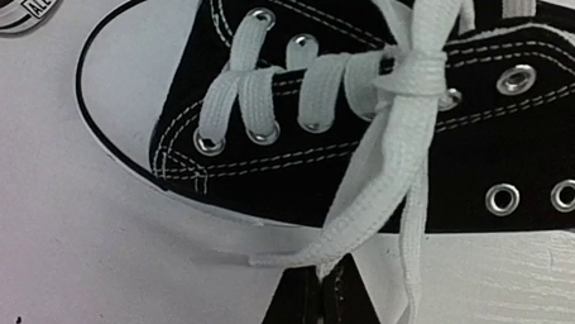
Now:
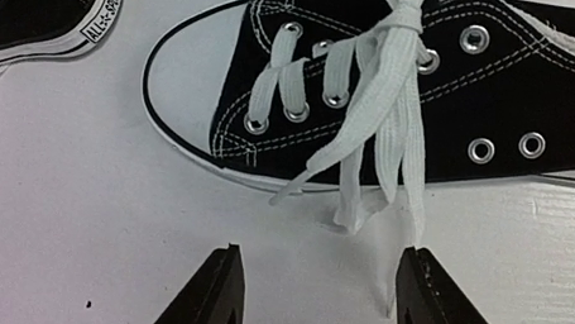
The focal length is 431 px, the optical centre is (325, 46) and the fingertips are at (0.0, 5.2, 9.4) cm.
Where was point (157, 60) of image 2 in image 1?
[94, 48]
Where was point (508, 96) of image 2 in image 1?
[545, 134]
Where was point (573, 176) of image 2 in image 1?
out of view
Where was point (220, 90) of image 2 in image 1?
[166, 93]
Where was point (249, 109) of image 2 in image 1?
[200, 123]
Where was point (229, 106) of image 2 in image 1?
[175, 117]
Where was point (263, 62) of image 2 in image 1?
[221, 61]
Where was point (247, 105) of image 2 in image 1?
[197, 118]
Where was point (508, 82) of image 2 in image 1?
[547, 119]
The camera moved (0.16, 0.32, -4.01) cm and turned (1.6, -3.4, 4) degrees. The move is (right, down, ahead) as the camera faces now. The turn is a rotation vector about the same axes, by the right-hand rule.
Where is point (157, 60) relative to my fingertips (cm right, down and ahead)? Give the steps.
Same point in image 1: (94, 48)
Lens distortion: too large to triangulate
Depth by eye: about 18.7 cm
Right of the camera: about -7.7 cm
Down from the camera: about 0.6 cm
From the fingertips = (right, down, depth) - fingertips = (-7.7, 0.6, 18.7) - (0.0, 5.2, 9.4) = (-7.7, -4.6, 9.3) cm
Between the fingers? no
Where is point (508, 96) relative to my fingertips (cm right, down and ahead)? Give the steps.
Same point in image 1: (545, 134)
Lens distortion: too large to triangulate
Depth by eye: about 13.3 cm
Right of the camera: about 6.1 cm
Down from the camera: about 1.7 cm
From the fingertips = (right, down, depth) - fingertips = (6.1, 1.7, 13.3) - (0.0, 5.2, 9.4) = (6.1, -3.5, 3.9) cm
Between the fingers? no
